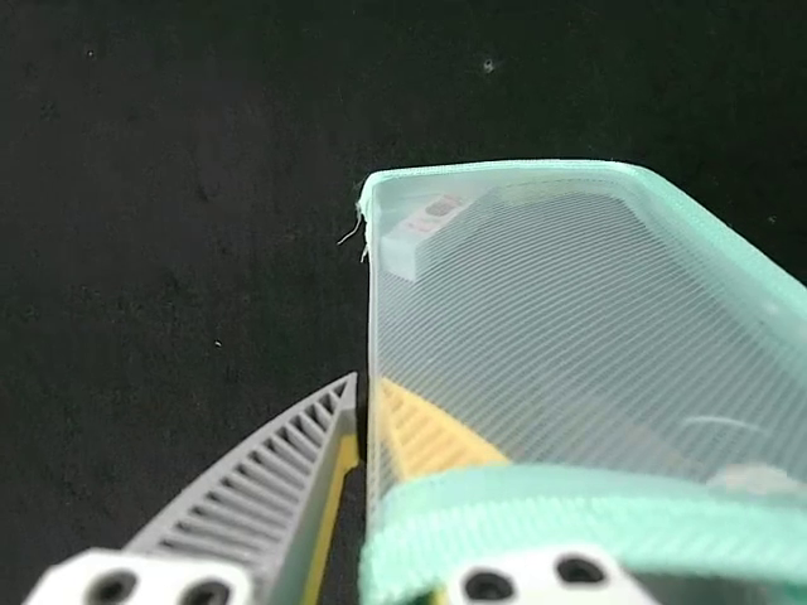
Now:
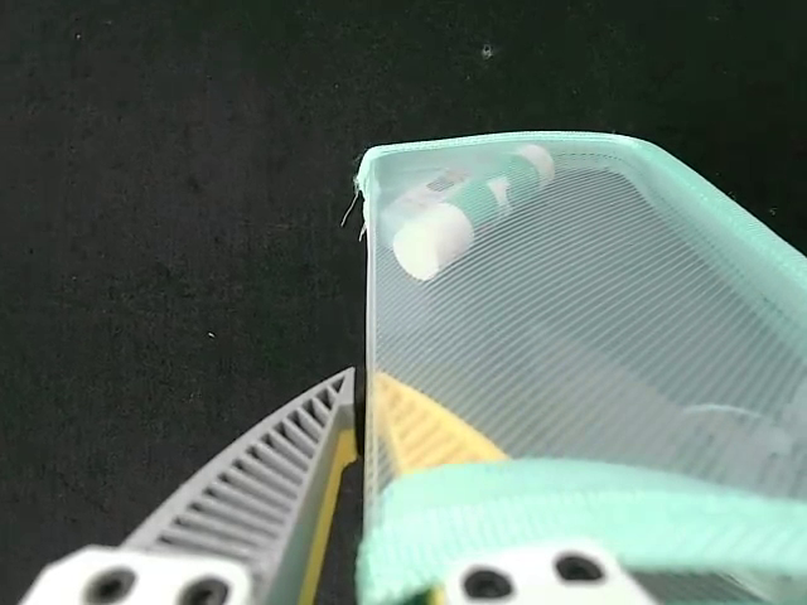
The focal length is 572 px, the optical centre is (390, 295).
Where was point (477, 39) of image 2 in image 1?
[479, 55]
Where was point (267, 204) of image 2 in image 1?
[274, 216]
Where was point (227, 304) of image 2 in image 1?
[234, 313]
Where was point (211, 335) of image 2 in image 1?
[217, 344]
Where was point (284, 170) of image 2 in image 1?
[290, 183]
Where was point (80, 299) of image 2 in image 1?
[89, 309]
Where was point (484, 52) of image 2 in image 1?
[486, 66]
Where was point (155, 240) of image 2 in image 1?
[164, 250]
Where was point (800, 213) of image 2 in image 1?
[799, 223]
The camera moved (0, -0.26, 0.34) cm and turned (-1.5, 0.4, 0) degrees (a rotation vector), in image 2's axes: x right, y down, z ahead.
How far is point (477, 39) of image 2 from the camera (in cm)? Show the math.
Same point in image 1: (479, 55)
Lens distortion: small
With the camera's turn undone = (479, 55) rotated by (1.5, -0.4, 0) degrees = (476, 37)
Disparity in y = 37 − 39 = -2 px, too small to triangulate
Depth by eye ≈ 24.8 cm
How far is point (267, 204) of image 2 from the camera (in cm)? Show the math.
Same point in image 1: (274, 216)
Lens distortion: small
With the camera's turn undone = (274, 216) rotated by (1.5, -0.4, 0) degrees = (269, 201)
Disparity in y = 201 − 204 = -3 px, too small to triangulate
Depth by eye ≈ 24.9 cm
